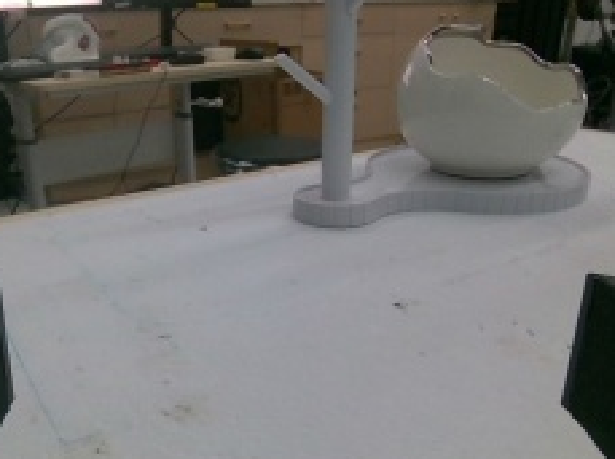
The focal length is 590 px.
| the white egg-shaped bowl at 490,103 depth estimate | 39.3 cm. |
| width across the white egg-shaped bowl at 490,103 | 12.5 cm. |
